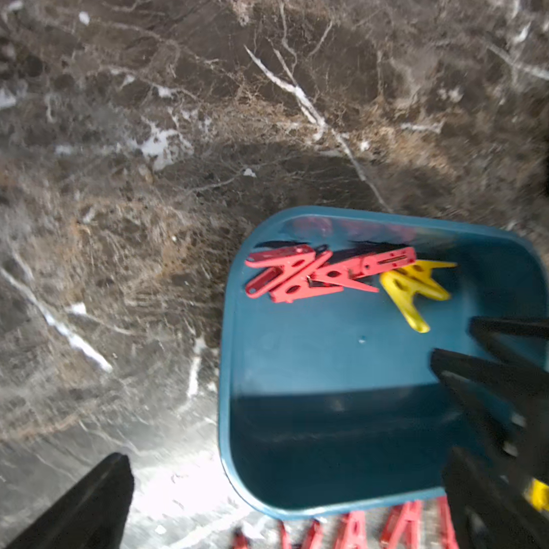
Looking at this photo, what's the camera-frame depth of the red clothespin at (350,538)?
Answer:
about 25.7 cm
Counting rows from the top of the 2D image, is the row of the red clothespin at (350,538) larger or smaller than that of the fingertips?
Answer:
larger
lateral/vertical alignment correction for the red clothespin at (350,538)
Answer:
right by 5.1 cm, down by 19.6 cm
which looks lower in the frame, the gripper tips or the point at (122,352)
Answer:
the gripper tips
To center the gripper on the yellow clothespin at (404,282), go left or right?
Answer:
right
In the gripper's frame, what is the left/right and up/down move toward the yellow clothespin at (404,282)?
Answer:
right by 9.7 cm, down by 4.0 cm
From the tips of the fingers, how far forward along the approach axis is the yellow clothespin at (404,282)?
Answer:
about 17.8 cm
